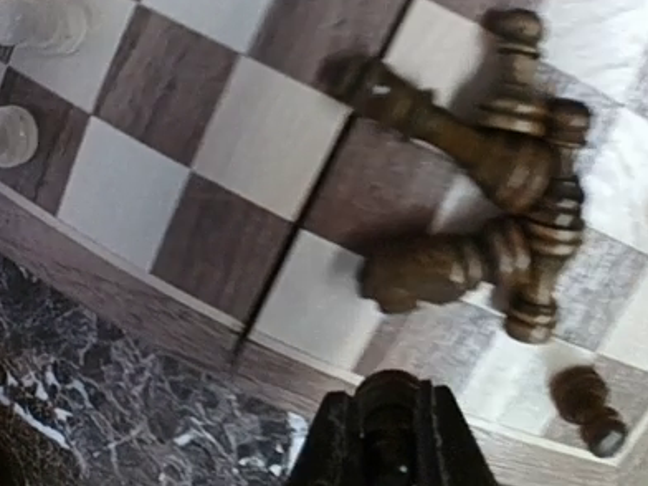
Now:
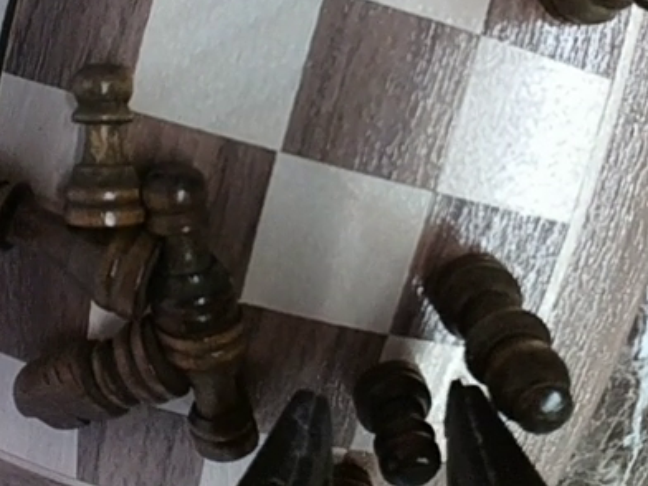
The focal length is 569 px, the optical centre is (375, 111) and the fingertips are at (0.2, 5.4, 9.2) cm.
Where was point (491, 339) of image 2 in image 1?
out of view
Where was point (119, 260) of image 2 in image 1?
[531, 158]
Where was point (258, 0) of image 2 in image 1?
out of view
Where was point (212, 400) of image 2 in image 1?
[544, 289]
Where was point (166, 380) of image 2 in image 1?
[525, 265]
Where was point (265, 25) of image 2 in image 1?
[626, 14]
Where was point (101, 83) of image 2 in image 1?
[530, 25]
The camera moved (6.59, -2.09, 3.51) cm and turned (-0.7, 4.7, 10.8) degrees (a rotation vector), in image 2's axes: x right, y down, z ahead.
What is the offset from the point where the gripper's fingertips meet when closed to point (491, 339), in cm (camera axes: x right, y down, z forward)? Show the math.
In image 1: out of view, so can't triangulate
Estimated depth ≈ 8.1 cm
Right of the camera ≈ 1.8 cm
Down from the camera ≈ 3.5 cm
Offset = (right, down, depth) - fingertips = (1.8, 3.5, 8.1) - (0.2, 5.4, 9.2) = (1.6, -1.9, -1.1) cm
Between the fingers? no
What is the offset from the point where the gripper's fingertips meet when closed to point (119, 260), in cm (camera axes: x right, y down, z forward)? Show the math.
In image 1: (531, 158)
Lens distortion: too large to triangulate
Estimated depth ≈ 8.5 cm
Right of the camera ≈ -4.2 cm
Down from the camera ≈ 2.4 cm
Offset = (right, down, depth) - fingertips = (-4.2, 2.4, 8.5) - (0.2, 5.4, 9.2) = (-4.4, -3.0, -0.7) cm
Between the fingers? no
